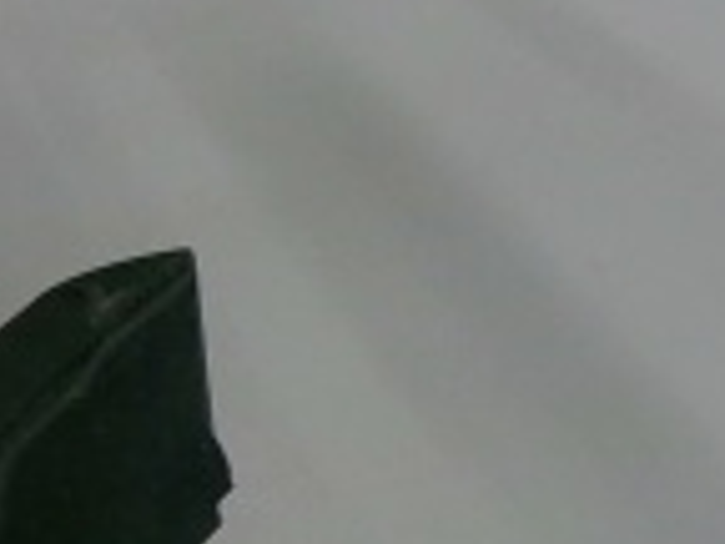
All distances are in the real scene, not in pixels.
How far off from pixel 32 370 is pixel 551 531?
0.16 metres

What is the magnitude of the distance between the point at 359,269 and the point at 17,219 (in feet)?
0.31

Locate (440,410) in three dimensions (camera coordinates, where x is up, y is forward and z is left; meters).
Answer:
(-0.030, 0.239, -0.018)

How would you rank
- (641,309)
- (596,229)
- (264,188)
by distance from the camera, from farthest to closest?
(264,188), (596,229), (641,309)

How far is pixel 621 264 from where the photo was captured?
26.1cm

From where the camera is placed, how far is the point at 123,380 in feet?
0.26

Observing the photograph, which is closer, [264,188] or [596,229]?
[596,229]

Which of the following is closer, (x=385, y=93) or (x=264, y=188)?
(x=264, y=188)

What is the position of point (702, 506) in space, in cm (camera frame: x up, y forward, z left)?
(-4.7, 21.0, -6.7)

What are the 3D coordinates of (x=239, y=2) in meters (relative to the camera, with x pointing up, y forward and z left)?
(0.089, 0.373, 0.039)

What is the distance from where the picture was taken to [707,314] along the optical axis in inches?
9.66

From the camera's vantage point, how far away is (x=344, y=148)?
1.015 ft

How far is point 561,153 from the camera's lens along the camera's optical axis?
0.29 m

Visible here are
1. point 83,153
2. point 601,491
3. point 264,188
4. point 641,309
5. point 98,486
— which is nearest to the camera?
point 98,486

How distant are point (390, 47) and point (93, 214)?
102 millimetres

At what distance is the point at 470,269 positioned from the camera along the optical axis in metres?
0.27

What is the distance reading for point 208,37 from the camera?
36.0 cm

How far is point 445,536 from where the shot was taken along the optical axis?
0.22m

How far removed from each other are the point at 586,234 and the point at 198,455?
7.74 inches

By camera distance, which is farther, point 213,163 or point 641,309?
point 213,163

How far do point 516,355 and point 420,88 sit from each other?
0.11 meters

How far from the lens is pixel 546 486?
22.1cm
